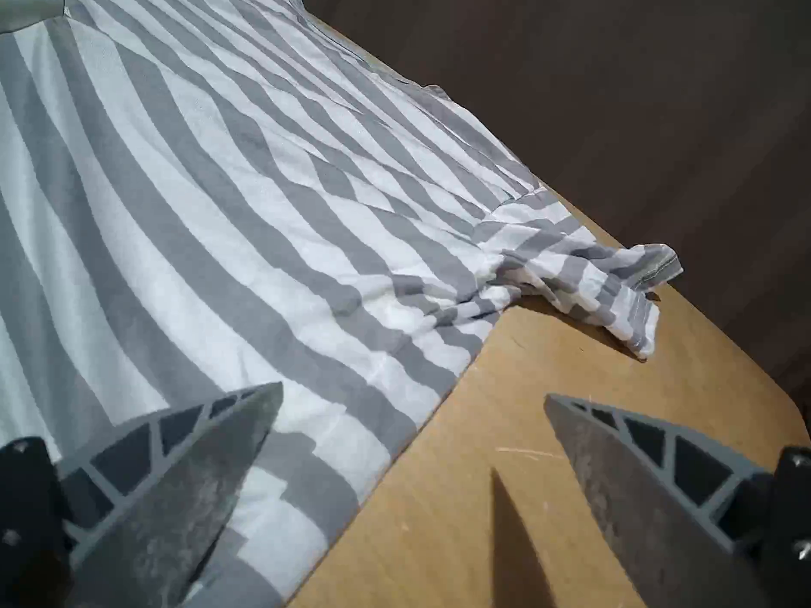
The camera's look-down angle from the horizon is 39°.
